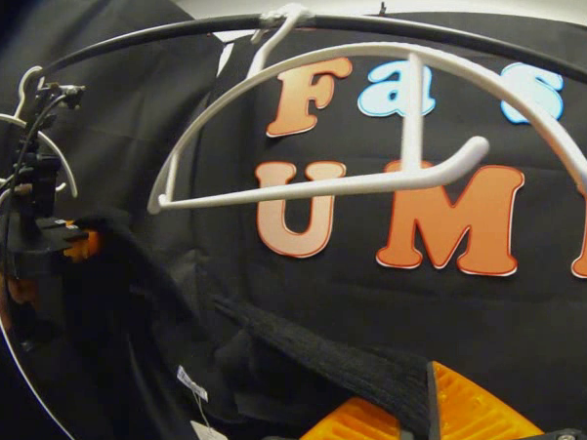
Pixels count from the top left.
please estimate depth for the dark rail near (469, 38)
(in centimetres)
About 19.8 centimetres from the camera.

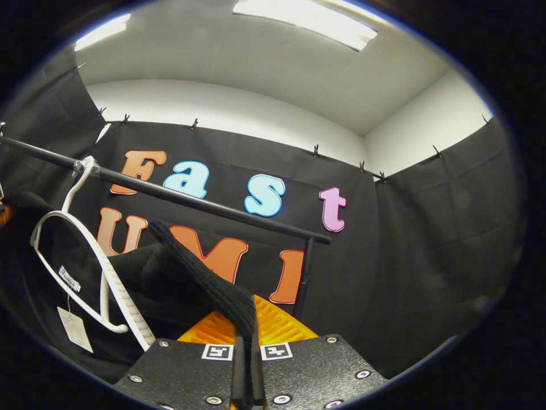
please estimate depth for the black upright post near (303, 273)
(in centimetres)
About 31.1 centimetres from the camera.

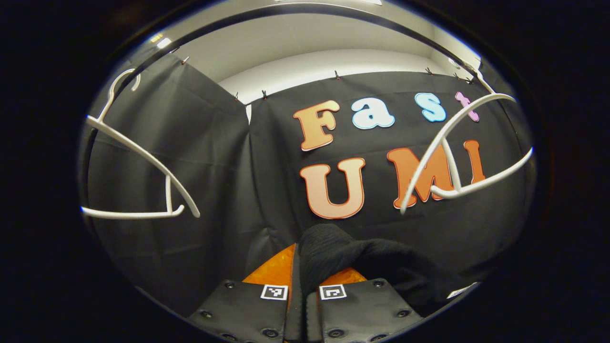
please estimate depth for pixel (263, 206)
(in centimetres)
About 82.5 centimetres from the camera.

